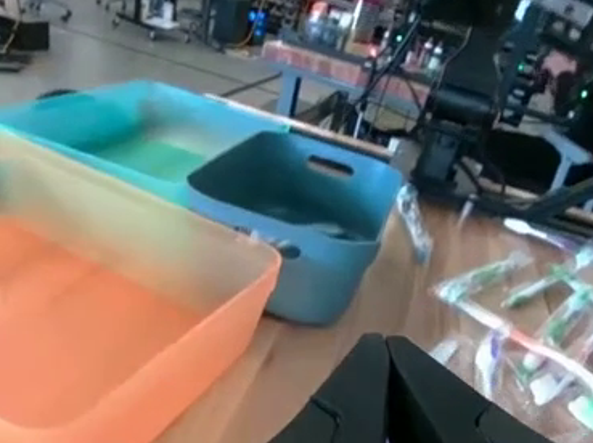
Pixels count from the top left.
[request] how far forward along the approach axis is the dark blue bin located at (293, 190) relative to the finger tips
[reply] Looks like 0.437 m.
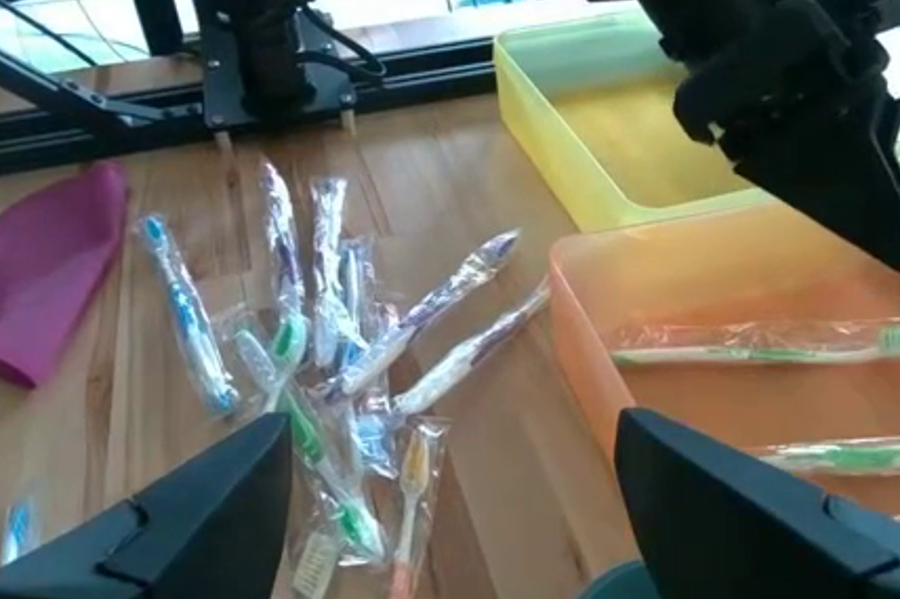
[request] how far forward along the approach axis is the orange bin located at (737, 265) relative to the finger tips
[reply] Looks like 0.296 m.
